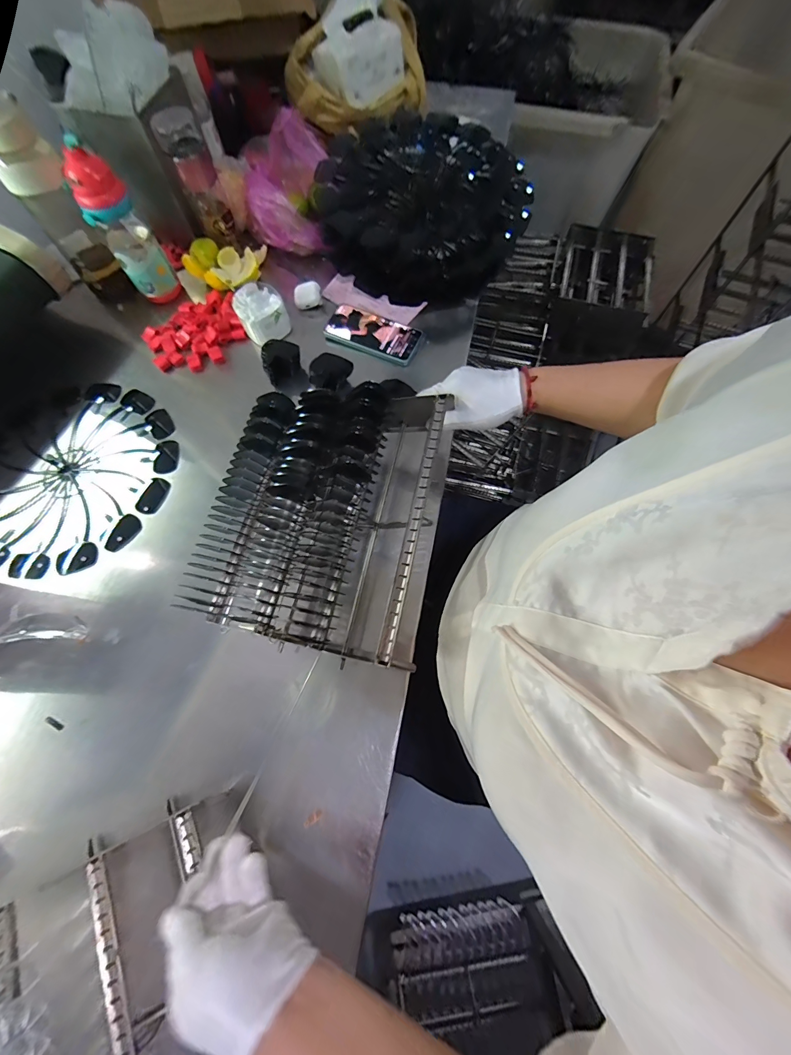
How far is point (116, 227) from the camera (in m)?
0.572
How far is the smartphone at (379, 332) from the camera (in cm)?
62.9
